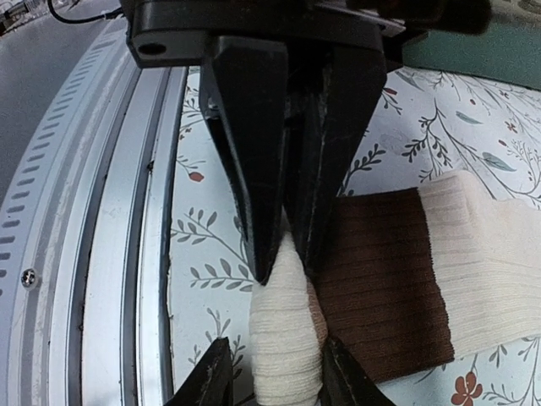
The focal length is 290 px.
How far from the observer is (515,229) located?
119mm

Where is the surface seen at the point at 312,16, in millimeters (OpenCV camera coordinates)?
(11, -49, 65)

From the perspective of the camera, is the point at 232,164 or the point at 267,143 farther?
the point at 232,164

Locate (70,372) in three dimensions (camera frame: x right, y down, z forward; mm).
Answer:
(-89, 75, 89)

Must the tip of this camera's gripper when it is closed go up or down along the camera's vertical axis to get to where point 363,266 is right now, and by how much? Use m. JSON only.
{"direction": "up", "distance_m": 0.026}

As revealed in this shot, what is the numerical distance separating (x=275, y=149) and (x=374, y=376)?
8.8 cm

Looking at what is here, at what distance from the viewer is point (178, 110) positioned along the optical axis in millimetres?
181

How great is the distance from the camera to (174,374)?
0.10 m

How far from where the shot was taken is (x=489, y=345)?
94mm

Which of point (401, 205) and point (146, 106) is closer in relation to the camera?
point (401, 205)

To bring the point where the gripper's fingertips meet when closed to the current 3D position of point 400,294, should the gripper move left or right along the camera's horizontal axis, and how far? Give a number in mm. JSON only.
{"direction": "right", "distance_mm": 50}

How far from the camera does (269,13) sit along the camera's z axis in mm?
61

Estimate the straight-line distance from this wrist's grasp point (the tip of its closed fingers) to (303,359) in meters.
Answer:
0.02

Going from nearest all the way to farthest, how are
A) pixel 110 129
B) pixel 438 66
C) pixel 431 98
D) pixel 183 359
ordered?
1. pixel 183 359
2. pixel 110 129
3. pixel 431 98
4. pixel 438 66

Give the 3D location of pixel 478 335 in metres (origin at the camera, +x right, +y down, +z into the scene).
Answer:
(0.092, 0.060, 0.096)

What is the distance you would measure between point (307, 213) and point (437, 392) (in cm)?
9.4

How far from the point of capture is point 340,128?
8.0 centimetres

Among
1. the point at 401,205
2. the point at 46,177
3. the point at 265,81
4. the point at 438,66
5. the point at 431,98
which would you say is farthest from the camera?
the point at 438,66

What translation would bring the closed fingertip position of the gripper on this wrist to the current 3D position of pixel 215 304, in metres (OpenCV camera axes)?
(-0.025, -0.010, 0.018)

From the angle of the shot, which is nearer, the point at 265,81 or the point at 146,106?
the point at 265,81

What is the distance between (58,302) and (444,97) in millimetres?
292

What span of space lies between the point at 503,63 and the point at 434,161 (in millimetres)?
181

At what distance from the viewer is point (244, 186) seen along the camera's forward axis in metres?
0.08

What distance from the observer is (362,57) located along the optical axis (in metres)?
0.07

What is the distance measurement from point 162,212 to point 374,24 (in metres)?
0.12

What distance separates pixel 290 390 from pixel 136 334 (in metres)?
0.07

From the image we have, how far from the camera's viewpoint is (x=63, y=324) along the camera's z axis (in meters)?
0.10
